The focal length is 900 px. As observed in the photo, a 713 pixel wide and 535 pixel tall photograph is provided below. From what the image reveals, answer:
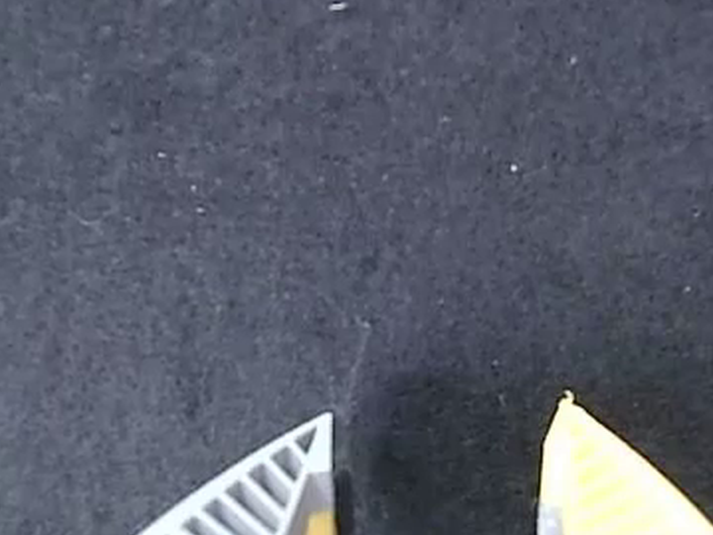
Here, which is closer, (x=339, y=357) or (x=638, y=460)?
(x=638, y=460)

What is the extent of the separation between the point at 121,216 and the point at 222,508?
0.049 metres

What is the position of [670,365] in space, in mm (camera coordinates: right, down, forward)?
(43, 13, 121)

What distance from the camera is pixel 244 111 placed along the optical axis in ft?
0.419

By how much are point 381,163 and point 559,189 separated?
0.025 metres

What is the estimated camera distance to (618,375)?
12.2cm

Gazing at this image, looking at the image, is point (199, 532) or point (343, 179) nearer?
point (199, 532)

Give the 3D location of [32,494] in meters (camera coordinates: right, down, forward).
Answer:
(-0.048, 0.034, 0.136)

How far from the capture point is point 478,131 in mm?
123

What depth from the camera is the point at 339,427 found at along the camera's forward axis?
0.129 meters

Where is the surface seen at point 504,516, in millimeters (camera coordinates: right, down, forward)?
(21, 35, 126)

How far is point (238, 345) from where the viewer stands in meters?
0.130

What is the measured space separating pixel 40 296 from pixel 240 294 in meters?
0.030

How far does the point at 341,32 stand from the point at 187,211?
0.109ft

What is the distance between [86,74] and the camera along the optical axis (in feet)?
0.430

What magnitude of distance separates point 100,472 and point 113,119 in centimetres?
5.2

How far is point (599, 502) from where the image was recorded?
10.3 centimetres

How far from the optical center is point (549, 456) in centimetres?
11.3

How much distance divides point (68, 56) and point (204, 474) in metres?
0.063

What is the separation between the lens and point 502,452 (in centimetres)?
12.5

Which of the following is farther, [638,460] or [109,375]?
[109,375]
